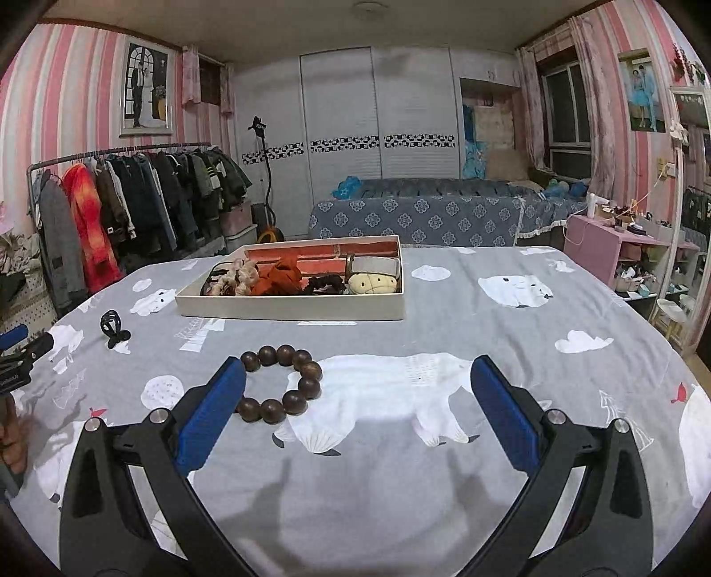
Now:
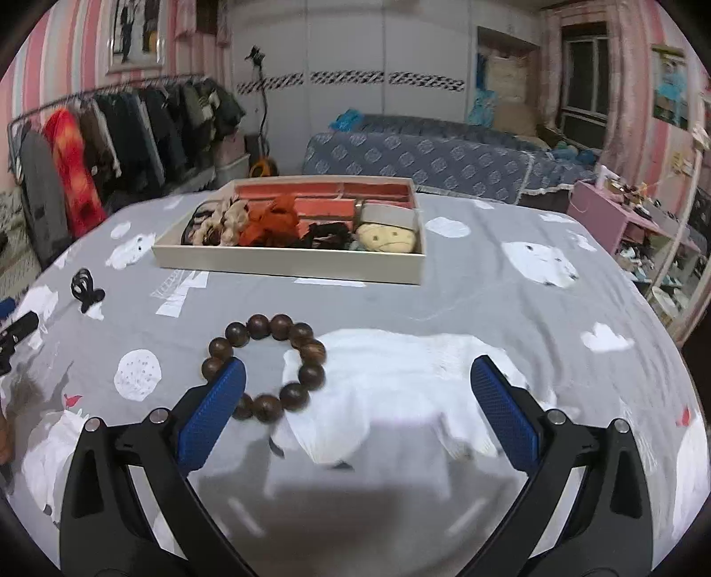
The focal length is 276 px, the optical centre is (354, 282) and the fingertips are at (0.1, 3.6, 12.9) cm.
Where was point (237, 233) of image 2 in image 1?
[249, 287]
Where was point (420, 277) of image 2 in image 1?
[402, 313]
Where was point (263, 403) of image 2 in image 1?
[268, 406]
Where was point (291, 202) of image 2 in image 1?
[294, 261]
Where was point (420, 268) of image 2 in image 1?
[402, 306]
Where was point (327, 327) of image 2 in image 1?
[324, 355]
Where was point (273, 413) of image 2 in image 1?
[276, 414]
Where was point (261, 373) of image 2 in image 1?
[269, 389]
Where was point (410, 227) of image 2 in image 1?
[392, 273]
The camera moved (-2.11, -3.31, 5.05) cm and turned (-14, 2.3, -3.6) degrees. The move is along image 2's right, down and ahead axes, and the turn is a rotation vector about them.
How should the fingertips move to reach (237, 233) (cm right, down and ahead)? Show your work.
In image 1: (249, 287)
Lens distortion: too large to triangulate
Depth ≈ 29.6 cm
Right of the camera ≈ -13.7 cm
Down from the camera ≈ -5.7 cm
From the fingertips = (right, down, depth) - fingertips = (-13.7, -5.7, 29.6) - (0.1, 3.6, 12.9) = (-13.8, -9.3, 16.7) cm
If I closed now, would that point be between the fingertips? no
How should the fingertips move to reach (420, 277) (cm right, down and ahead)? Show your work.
In image 1: (402, 313)
Lens distortion: small
With the camera's turn undone = (402, 313) rotated by (14, -2.3, 3.6) degrees = (391, 248)
Shift in x = 391 - 420 = -29 px
Pixels from centre = 391 - 354 = 37 px
Depth = (focal length * move right - pixels from centre * move ahead) / shift = (276 * (-2.11) - 37 * 5.05) / (-29) = (-582.36 - 186.85) / (-29) = -769.21 / (-29) = 26.5 cm
Right of the camera = (x - centre x) * depth / focal length = (420 - 354) * 26.5 / 276 = 6.3 cm
Down from the camera = (y - centre y) * depth / focal length = (277 - 282) * 26.5 / 276 = -0.5 cm
From the fingertips = (right, down, depth) - fingertips = (6.3, -0.5, 26.5) - (0.1, 3.6, 12.9) = (6.2, -4.1, 13.6) cm
If I closed now, would that point be between the fingertips? no
